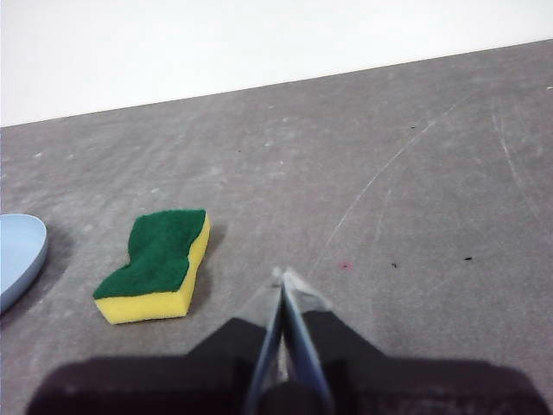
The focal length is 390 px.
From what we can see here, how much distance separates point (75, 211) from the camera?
0.470m

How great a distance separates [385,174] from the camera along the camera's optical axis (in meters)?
0.410

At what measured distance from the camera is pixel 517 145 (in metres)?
0.408

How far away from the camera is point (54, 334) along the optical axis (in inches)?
11.92

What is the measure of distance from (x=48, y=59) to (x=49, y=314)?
643 mm

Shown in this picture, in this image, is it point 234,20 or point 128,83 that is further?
point 128,83

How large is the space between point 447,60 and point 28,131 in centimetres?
81.8

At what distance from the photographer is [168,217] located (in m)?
0.346

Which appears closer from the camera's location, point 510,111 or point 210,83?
point 510,111

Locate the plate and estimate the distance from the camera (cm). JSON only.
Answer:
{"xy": [19, 254], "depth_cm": 38.8}

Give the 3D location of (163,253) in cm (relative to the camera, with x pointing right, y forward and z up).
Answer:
(-9.5, 31.0, -3.8)

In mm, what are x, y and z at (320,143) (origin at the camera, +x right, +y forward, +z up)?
(48, 502, 81)

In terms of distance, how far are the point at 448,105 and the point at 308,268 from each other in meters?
0.346

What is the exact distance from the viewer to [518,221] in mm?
314

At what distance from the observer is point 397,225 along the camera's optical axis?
338 millimetres

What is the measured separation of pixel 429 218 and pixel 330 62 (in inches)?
18.98

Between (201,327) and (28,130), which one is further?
(28,130)

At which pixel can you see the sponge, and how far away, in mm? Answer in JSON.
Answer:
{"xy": [157, 264], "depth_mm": 299}

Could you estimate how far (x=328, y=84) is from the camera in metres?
0.704
